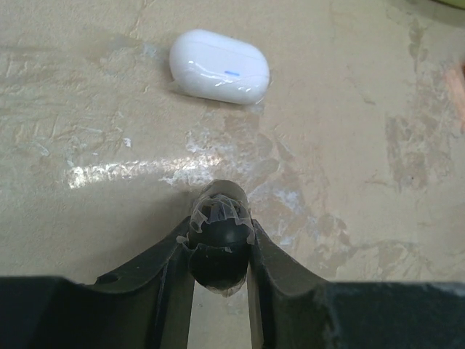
Determine the physical width of the charging case seen at x=219, y=67. Measure in m.
=> 0.039m.
Can you measure the bench seen at x=88, y=145 to the small dark earbud seen at x=219, y=247 in m?
=> 0.094m.
How long is the charging case seen at x=219, y=67, measured along its longest visible side in m?
=> 0.065m.
Which object lies further away from the lens, the small dark earbud seen at x=219, y=247 or the charging case seen at x=219, y=67?
=> The charging case.
